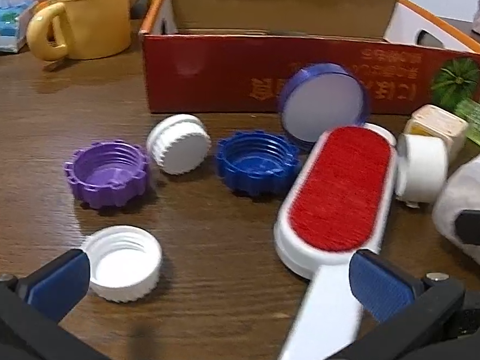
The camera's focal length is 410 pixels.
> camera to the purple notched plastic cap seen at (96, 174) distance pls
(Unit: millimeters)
266 millimeters
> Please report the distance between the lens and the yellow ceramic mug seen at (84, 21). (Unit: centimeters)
43 centimeters
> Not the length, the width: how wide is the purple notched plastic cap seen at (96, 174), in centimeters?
5 centimeters
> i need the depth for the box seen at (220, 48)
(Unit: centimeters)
31 centimeters
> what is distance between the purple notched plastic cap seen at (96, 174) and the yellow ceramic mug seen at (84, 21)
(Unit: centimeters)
24 centimeters
